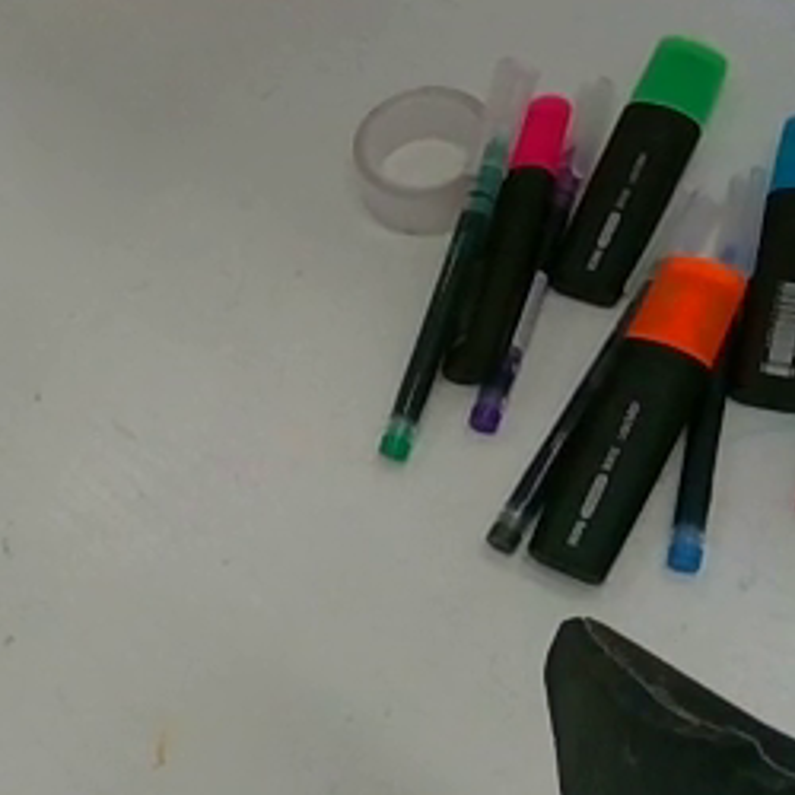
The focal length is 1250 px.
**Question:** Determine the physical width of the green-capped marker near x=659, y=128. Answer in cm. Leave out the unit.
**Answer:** 2.7

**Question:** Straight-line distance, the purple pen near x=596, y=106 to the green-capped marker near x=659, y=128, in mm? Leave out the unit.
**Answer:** 32

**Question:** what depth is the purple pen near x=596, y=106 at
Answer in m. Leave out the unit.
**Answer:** 0.435

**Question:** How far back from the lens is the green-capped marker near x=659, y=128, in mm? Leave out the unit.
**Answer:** 411

